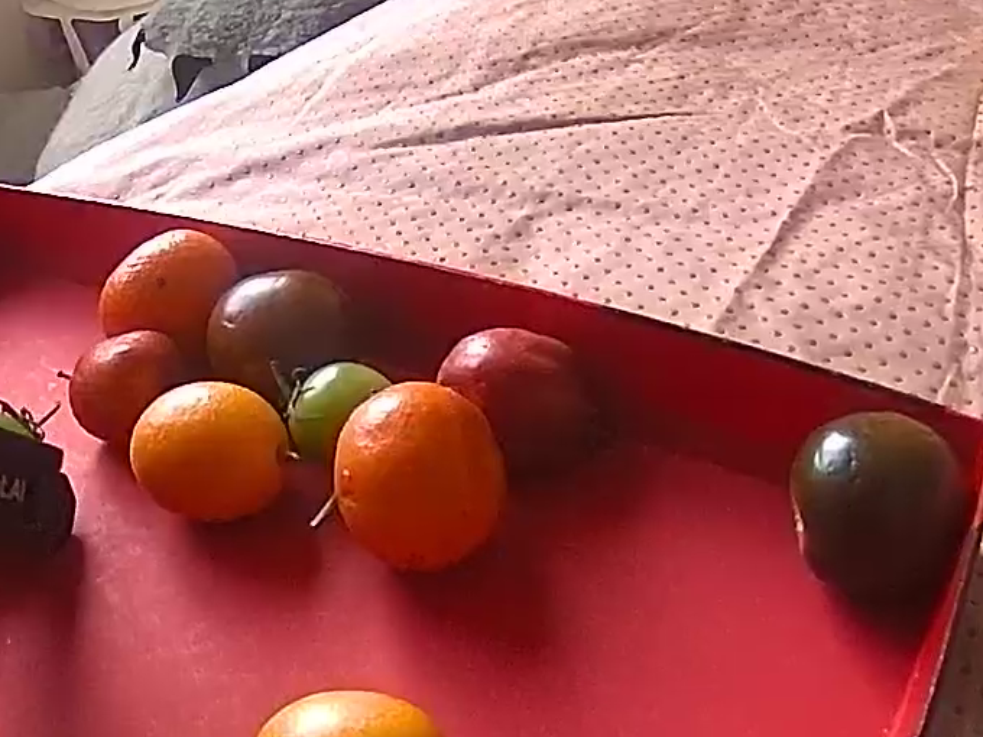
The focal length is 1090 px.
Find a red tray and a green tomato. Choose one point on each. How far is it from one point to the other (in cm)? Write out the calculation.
Red tray: at (645, 643), depth ≈ 20.9 cm
Green tomato: at (308, 435), depth ≈ 24.7 cm
Difference across the image ≈ 8.1 cm
Depth difference = 24.7 - 20.9 = 3.8 cm
Straight-line distance = √(difference across the image² + depth difference²) = √(8.1² + 3.8²) = 8.9 cm
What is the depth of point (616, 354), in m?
0.24
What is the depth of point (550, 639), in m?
0.21
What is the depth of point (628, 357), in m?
0.24
